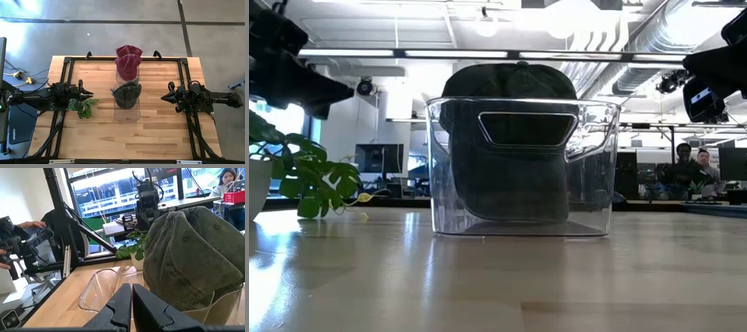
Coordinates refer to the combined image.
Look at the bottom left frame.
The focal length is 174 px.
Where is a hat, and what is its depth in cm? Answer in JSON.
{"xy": [199, 255], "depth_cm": 21.0}
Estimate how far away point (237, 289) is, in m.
0.230
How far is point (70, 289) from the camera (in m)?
0.620
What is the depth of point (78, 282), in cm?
66.0
